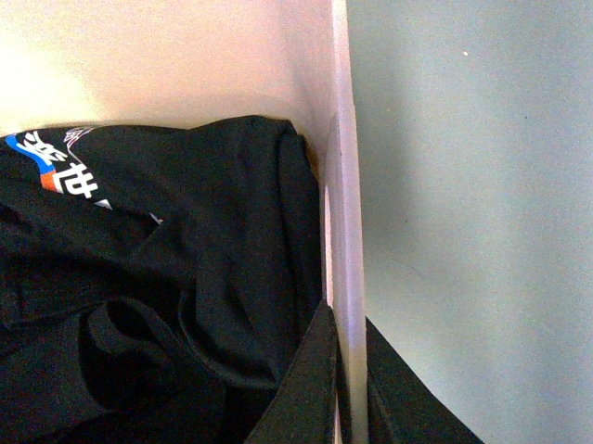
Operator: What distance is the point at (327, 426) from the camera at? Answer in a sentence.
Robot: The point at (327, 426) sits 62 millimeters from the camera.
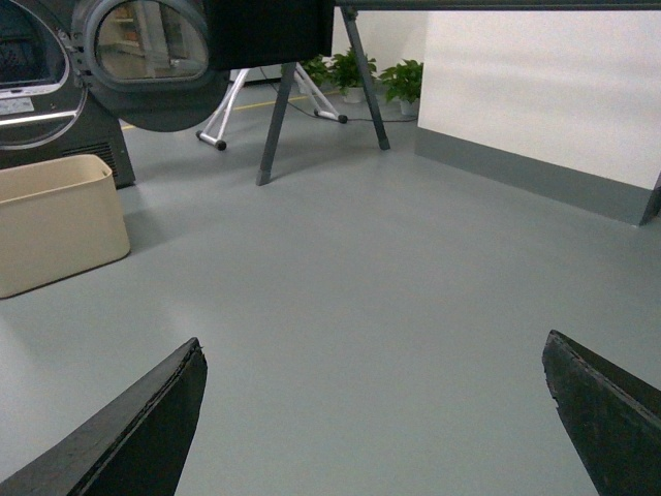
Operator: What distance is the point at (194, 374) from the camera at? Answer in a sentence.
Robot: The point at (194, 374) sits 92 millimeters from the camera.
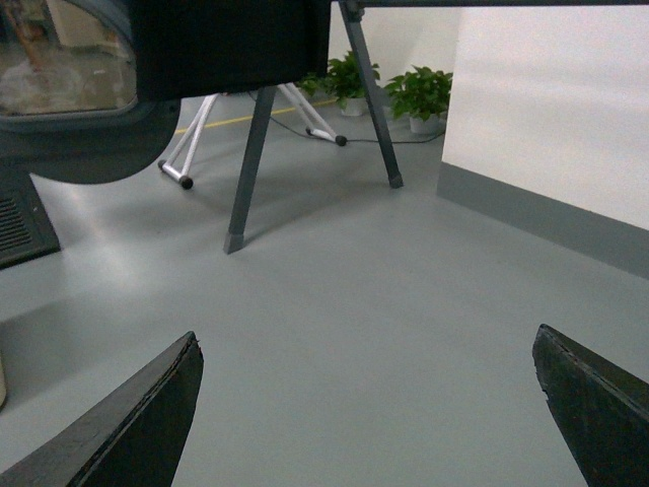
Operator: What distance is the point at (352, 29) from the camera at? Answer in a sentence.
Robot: The point at (352, 29) sits 1178 millimeters from the camera.
